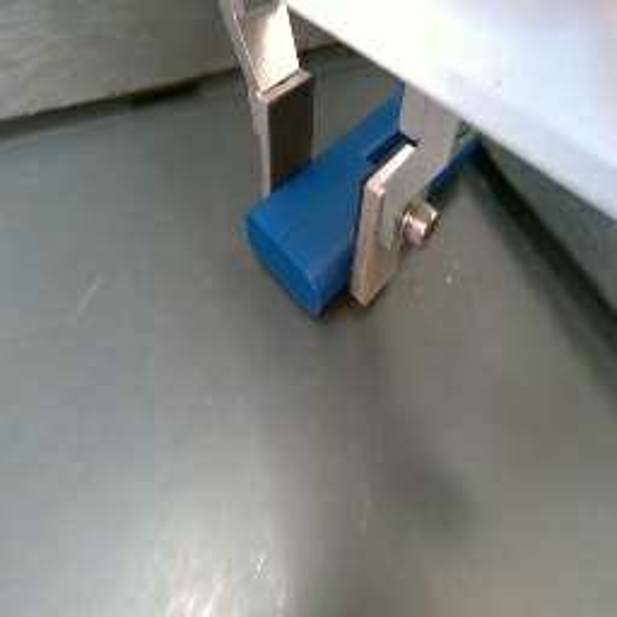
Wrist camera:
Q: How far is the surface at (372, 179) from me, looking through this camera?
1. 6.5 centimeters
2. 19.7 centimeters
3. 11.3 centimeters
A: 3.
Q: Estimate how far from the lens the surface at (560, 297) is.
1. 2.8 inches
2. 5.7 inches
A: 2.
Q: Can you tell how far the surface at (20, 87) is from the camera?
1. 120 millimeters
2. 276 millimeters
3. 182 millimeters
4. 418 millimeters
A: 3.
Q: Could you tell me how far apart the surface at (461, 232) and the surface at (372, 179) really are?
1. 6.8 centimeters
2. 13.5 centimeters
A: 1.
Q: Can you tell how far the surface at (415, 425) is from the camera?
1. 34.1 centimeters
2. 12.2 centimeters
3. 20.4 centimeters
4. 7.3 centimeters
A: 2.
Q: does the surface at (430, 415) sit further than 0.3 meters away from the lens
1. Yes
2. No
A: 2.
